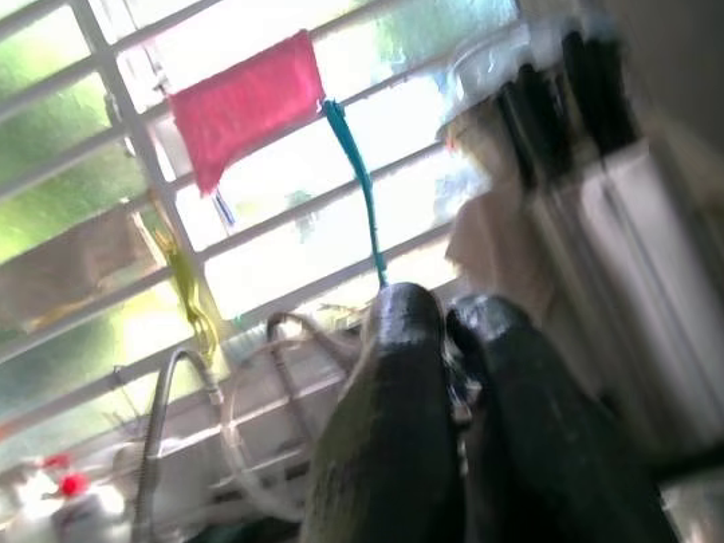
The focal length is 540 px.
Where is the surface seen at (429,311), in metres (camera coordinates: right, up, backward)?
(0.011, -0.007, -0.089)

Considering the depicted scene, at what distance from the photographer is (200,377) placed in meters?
0.71

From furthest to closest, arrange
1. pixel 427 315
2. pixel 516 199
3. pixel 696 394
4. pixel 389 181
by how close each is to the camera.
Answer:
1. pixel 389 181
2. pixel 516 199
3. pixel 696 394
4. pixel 427 315

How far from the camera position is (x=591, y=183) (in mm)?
429

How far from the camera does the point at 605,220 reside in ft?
1.40

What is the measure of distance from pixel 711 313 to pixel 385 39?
0.49 metres

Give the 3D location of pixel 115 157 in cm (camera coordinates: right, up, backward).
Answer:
(-32.0, 14.9, -71.6)

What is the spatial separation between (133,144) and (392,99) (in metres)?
0.34

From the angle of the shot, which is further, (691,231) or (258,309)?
(258,309)

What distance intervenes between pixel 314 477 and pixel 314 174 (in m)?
0.67

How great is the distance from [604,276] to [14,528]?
30.34 inches

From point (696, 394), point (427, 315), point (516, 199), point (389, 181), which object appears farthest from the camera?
point (389, 181)

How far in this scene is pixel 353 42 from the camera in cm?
69.3

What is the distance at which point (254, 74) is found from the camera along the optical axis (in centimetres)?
70.1

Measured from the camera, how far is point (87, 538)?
66.7cm

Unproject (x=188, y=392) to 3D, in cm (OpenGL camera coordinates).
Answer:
(-24.1, -16.8, -75.9)

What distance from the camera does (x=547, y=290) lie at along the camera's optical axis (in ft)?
1.73

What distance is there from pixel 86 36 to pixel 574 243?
2.144 ft

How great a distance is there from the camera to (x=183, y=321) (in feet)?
2.43

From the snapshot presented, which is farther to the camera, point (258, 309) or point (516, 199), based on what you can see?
point (258, 309)

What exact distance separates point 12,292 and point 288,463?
426mm

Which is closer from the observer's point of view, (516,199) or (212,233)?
(516,199)

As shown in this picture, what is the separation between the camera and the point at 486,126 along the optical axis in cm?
55.1
